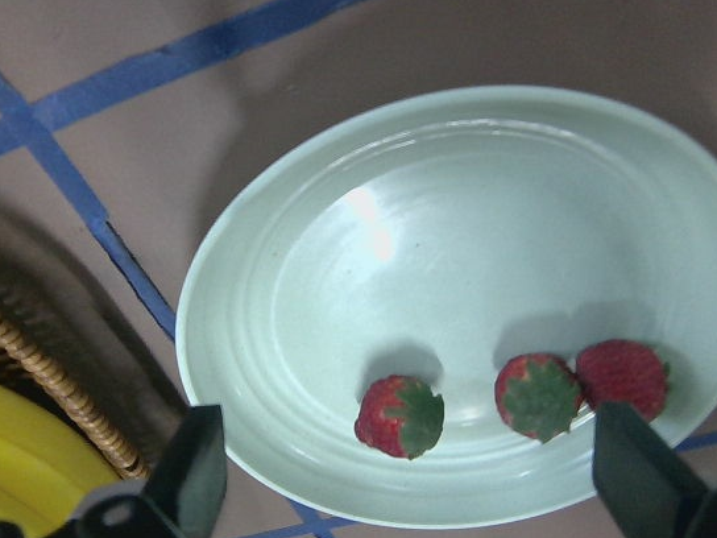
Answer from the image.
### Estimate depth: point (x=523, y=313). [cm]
That's 22.5 centimeters.

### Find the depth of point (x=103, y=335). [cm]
Roughly 23.7 centimeters.

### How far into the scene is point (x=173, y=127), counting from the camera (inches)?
Point (x=173, y=127) sits about 7.3 inches away.

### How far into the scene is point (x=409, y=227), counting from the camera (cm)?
Approximately 20.0 centimeters.

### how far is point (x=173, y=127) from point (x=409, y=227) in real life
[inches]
roughly 3.1 inches

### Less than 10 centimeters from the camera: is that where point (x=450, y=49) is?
No

